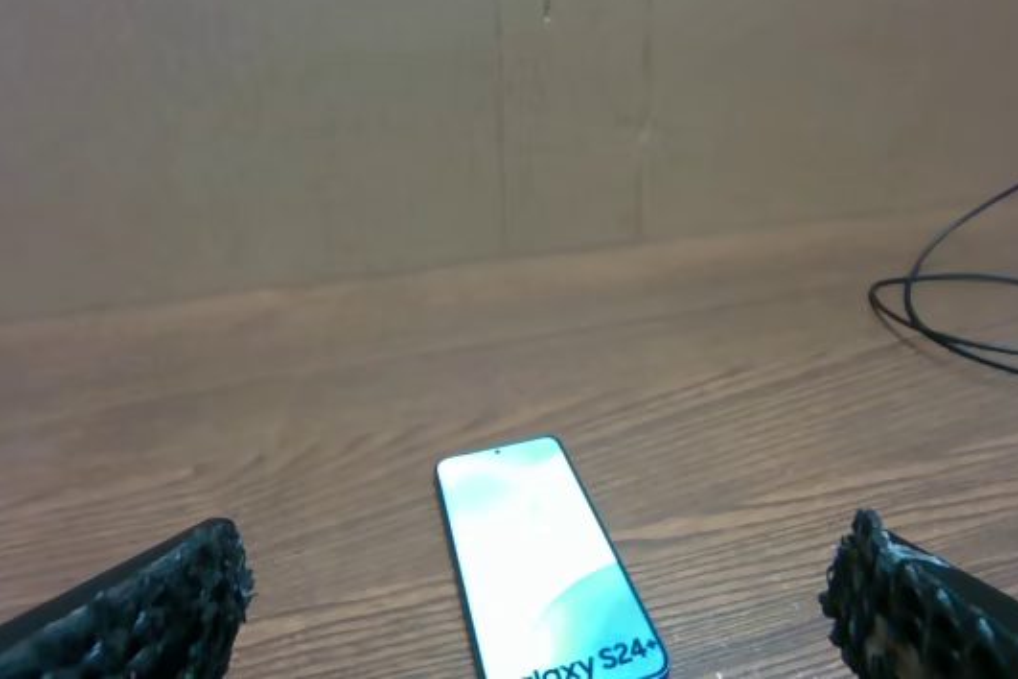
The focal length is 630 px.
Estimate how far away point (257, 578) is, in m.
0.298
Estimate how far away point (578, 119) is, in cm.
59.0
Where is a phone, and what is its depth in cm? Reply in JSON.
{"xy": [560, 624], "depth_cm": 26.6}
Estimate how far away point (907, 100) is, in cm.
68.8
